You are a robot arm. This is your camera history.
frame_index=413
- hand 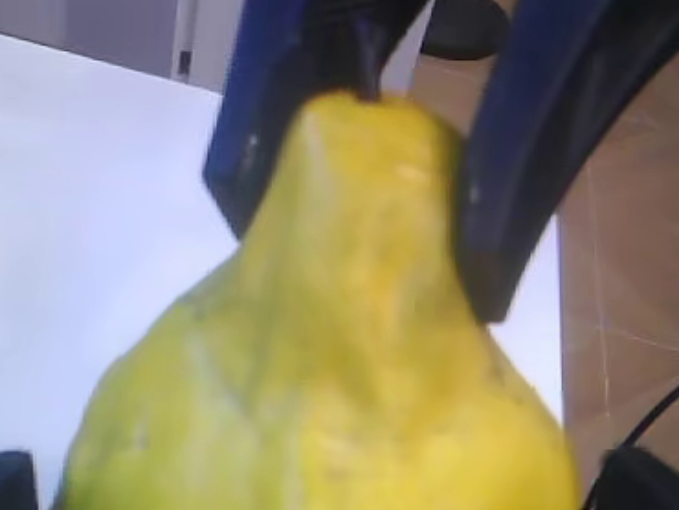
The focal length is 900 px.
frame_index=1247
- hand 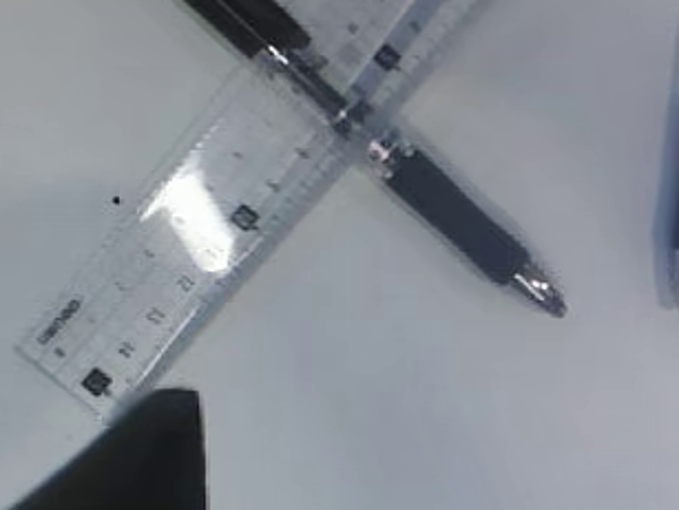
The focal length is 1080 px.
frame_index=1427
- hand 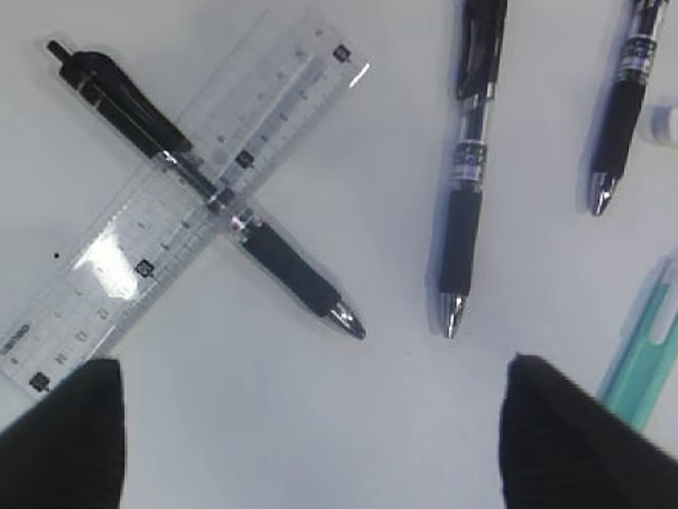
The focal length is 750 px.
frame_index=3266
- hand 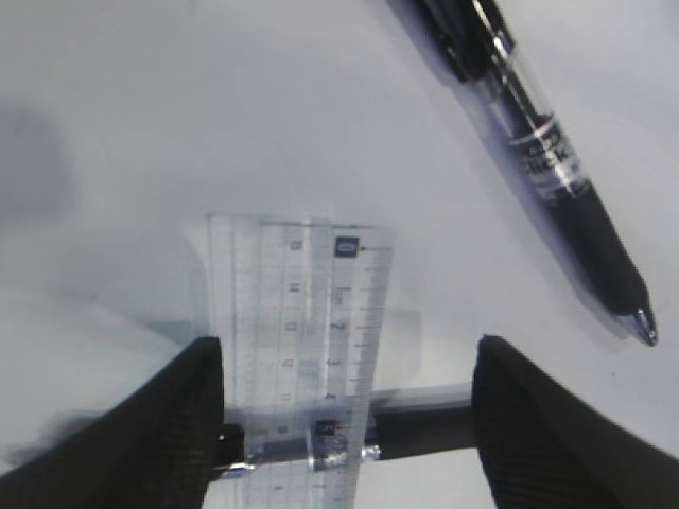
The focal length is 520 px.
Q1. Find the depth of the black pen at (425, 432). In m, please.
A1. 0.142

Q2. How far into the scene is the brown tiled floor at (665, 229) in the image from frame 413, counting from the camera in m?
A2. 1.860

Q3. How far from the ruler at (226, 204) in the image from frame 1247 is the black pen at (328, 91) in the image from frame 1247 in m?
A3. 0.036

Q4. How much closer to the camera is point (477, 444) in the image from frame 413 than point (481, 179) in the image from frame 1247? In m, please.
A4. 0.166

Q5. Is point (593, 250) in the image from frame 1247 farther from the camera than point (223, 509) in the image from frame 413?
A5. yes

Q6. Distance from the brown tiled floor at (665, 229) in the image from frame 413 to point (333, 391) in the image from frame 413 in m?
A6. 1.882

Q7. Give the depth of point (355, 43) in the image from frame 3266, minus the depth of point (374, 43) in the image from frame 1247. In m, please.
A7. -0.140

